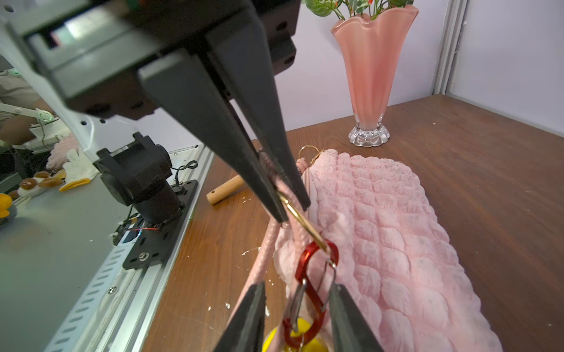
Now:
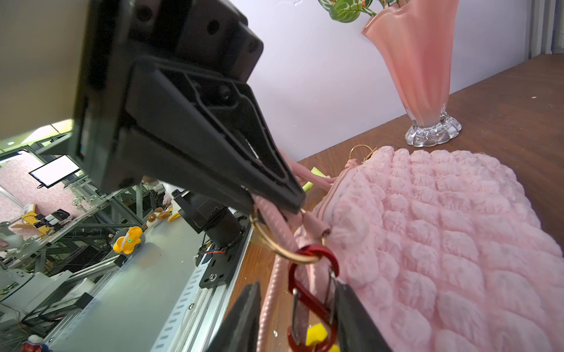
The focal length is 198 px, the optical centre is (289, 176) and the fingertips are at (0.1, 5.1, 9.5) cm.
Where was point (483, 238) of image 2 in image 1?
[407, 232]
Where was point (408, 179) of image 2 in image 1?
[351, 182]
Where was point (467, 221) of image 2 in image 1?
[396, 218]
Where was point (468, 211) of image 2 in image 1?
[396, 210]
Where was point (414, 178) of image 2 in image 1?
[356, 181]
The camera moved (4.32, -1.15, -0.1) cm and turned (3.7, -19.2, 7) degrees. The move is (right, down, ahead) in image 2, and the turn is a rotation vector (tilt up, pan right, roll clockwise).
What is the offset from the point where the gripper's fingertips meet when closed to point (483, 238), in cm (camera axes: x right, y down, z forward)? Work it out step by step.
In image 1: (407, 232)
Lens distortion: small
Corrected for the turn = (407, 232) rotated by (-3.7, 19.2, -7) degrees = (540, 243)
Parallax in x = 540 - 483 = 57 px
Pixels from centre = 540 - 289 = 251 px
Depth = (focal length × move right - pixels from centre × move ahead) / parallax = (198 × 4.32 - 251 × (-0.1)) / 57 = (855.36 - (-25.1)) / 57 = 880.46 / 57 = 15.4 cm
Right of the camera ≈ 15.1 cm
Down from the camera ≈ 4.6 cm
From the fingertips = (right, down, depth) - fingertips = (15.1, 4.6, 15.4) - (0.1, 5.1, 9.5) = (15.0, -0.5, 5.9) cm
Between the fingers? no
